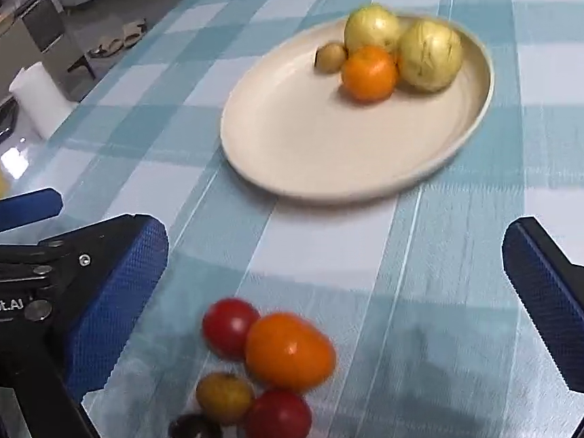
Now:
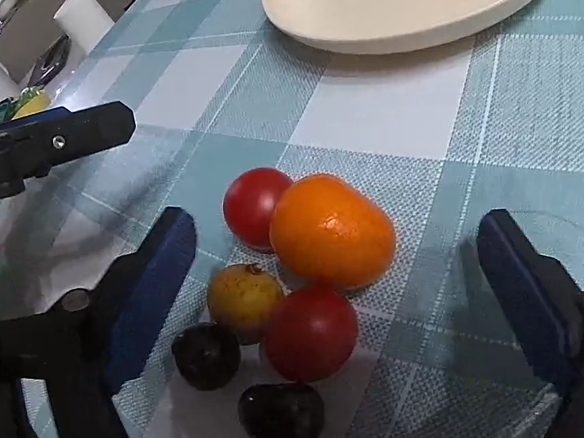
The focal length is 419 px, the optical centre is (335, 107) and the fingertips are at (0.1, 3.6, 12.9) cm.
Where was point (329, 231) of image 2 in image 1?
[291, 356]
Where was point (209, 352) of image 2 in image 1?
[201, 435]
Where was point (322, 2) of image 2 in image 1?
[272, 142]
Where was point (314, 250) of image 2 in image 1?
[280, 368]
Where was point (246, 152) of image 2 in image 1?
[210, 274]
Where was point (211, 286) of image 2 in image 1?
[199, 388]
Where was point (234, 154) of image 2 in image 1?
[200, 274]
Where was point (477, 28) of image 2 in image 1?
[403, 185]
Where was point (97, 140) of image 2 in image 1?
[113, 256]
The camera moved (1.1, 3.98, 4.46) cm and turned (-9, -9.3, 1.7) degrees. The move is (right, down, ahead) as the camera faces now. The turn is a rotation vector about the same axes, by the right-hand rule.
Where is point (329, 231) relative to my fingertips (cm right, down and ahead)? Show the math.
Match in image 1: (291, 356)
Lens distortion: too large to triangulate
Depth ≈ 11.2 cm
Right of the camera = (x - centre x) · depth / focal length = (329 - 335) · 11.2 / 419 = -0.2 cm
Down from the camera = (y - centre y) · depth / focal length = (231 - 107) · 11.2 / 419 = 3.3 cm
Offset = (right, down, depth) - fingertips = (-0.2, 3.3, 11.2) - (0.1, 3.6, 12.9) = (-0.3, -0.3, -1.7) cm
Is that point where the fingertips would close? yes
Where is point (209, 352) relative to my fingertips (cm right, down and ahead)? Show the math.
Match in image 1: (201, 435)
Lens distortion: too large to triangulate
Depth ≈ 11.4 cm
Right of the camera ≈ -4.1 cm
Down from the camera ≈ 7.9 cm
Offset = (right, down, depth) - fingertips = (-4.1, 7.9, 11.4) - (0.1, 3.6, 12.9) = (-4.2, 4.3, -1.5) cm
Is that point where the fingertips would close? no
